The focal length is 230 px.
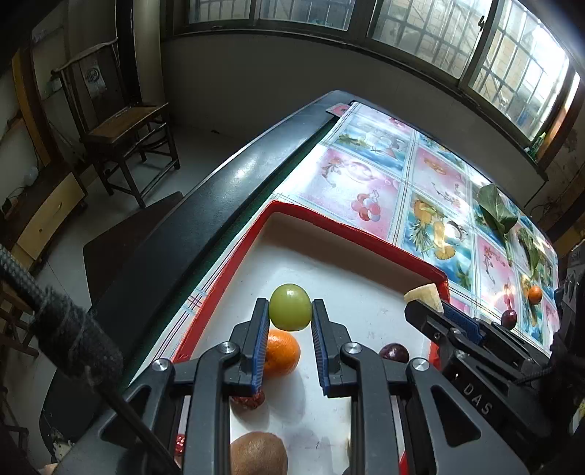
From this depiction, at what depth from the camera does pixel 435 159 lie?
0.362 meters

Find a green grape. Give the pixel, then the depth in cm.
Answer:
(290, 307), 11.0 cm

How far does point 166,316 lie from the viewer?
6.56 inches

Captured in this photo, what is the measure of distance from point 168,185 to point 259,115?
72.6cm

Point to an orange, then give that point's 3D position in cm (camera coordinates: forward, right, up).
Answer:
[280,353], at (13.5, -0.6, -6.9)

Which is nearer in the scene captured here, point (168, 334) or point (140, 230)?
point (168, 334)

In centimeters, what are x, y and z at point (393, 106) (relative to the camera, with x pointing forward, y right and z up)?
(89.8, 53.0, 72.1)

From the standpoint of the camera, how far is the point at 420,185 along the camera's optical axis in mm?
316

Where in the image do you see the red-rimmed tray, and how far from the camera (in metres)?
(331, 223), 0.207 metres

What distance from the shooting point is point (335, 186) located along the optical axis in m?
0.279

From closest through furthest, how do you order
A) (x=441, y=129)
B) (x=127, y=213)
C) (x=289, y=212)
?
(x=289, y=212) < (x=441, y=129) < (x=127, y=213)

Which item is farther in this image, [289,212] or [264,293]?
[289,212]

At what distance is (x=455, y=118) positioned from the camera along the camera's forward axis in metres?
0.771

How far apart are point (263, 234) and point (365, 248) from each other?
99 mm

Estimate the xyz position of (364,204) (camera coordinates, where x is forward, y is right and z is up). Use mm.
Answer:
(268, 93, 54)

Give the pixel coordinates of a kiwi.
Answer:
(258,453)

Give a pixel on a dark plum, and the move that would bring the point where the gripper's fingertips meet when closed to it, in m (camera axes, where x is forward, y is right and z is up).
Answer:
(394, 353), offset (0.022, 0.084, -0.050)

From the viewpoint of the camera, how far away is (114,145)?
2.335ft

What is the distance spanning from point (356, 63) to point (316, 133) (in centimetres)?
89.8

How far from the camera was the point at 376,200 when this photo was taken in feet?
0.908

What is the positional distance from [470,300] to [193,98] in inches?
71.79

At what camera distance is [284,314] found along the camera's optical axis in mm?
109
